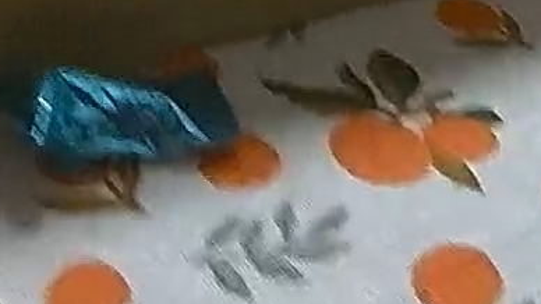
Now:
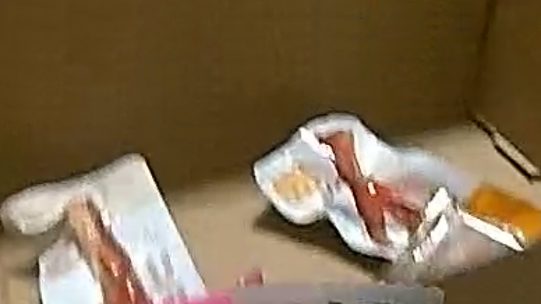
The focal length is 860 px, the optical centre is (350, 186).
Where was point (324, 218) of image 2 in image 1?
out of view
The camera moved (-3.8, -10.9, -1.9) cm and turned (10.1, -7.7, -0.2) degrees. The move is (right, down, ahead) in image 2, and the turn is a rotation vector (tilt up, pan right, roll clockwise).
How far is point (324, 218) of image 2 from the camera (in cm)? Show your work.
Match in image 1: out of view, so can't triangulate
Depth by eye ≈ 40.1 cm
